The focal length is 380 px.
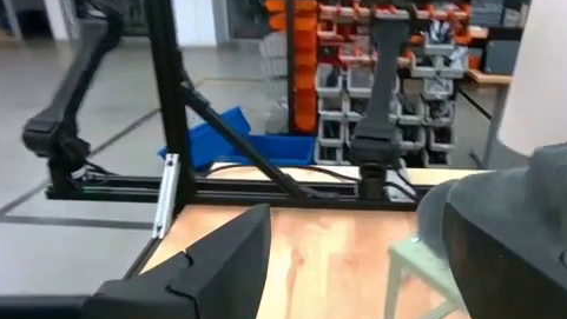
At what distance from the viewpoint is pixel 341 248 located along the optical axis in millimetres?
619

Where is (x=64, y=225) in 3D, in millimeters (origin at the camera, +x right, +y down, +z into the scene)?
(-1245, 376, 2282)

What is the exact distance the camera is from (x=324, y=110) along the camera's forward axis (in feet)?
7.909

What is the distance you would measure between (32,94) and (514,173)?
17.894 feet

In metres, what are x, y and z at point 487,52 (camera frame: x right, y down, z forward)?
(1.204, -0.633, 2.112)

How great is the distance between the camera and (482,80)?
6.906 feet

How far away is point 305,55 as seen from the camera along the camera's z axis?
9.081 ft

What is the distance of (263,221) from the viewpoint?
0.305 ft

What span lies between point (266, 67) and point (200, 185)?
2.279 metres

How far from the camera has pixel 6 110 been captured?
13.930ft

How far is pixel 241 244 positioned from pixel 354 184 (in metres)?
0.719

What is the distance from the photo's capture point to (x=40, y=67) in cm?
572.6

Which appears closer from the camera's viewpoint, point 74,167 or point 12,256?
point 74,167

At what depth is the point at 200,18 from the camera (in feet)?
18.819

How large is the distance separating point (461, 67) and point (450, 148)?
0.512m

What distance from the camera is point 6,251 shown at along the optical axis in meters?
2.087

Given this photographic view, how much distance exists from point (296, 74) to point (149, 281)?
2.881m

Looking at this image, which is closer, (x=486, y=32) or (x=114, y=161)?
(x=486, y=32)

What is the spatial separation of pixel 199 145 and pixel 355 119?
105.6 cm

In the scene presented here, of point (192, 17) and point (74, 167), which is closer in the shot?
point (74, 167)

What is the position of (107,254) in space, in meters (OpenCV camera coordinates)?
(-0.883, 0.483, 2.008)

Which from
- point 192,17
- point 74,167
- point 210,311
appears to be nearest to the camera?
point 210,311

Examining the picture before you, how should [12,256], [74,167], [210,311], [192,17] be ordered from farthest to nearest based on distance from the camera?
[192,17] > [12,256] > [74,167] > [210,311]
